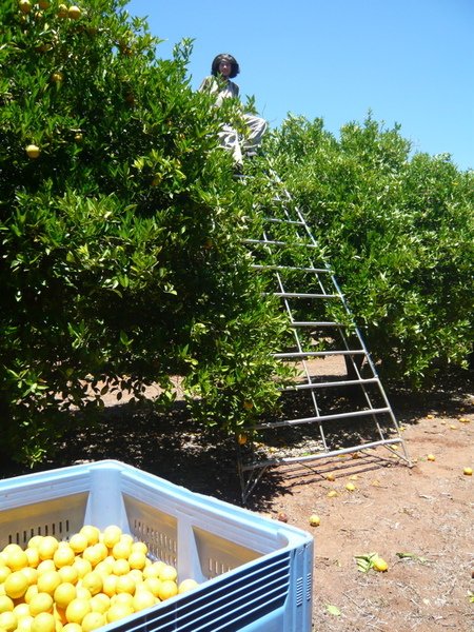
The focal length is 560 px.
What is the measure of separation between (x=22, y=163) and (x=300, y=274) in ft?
11.6

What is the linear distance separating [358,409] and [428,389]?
1.58 metres

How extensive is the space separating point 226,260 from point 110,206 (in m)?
1.25

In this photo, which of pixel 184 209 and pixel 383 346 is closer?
pixel 184 209

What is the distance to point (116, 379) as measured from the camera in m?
4.46

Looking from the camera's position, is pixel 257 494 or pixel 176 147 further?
pixel 257 494

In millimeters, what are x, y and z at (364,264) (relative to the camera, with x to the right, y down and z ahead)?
(1496, -597, 6590)

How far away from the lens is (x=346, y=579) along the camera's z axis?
145 inches

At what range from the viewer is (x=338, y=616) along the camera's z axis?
326cm

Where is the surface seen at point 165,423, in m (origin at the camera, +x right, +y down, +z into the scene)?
(-0.95, 1.44, 7.50)

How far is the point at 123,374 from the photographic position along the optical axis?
453cm

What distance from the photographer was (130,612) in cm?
189

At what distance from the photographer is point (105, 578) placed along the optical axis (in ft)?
7.16

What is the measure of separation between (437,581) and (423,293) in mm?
4919

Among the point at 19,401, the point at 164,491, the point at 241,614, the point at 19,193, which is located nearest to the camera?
the point at 241,614

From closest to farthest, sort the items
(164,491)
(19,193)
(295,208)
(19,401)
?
(164,491)
(19,193)
(19,401)
(295,208)

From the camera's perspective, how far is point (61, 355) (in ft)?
13.5

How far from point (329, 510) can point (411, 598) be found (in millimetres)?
1425

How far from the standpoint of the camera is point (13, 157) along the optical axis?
3689 millimetres

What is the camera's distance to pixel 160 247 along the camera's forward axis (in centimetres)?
402

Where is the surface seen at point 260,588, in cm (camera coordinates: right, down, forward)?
(7, 78, 162)

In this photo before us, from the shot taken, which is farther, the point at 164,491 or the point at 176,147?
the point at 176,147

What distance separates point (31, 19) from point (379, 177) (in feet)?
18.3
